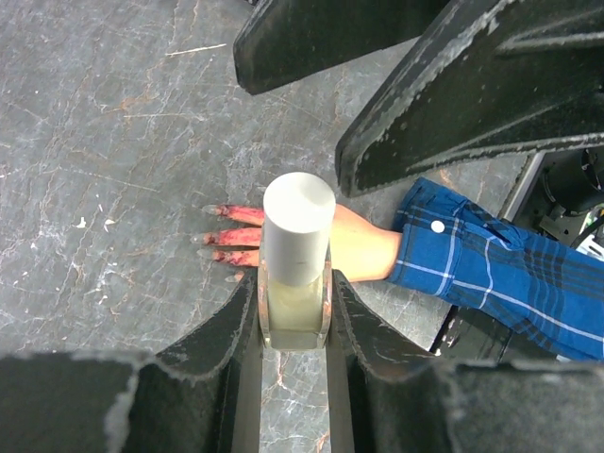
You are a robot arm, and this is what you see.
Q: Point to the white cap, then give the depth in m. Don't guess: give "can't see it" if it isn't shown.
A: (297, 226), 0.084 m
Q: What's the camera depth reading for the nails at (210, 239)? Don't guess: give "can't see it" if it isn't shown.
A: 0.393 m
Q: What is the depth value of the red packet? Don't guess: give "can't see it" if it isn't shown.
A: can't see it
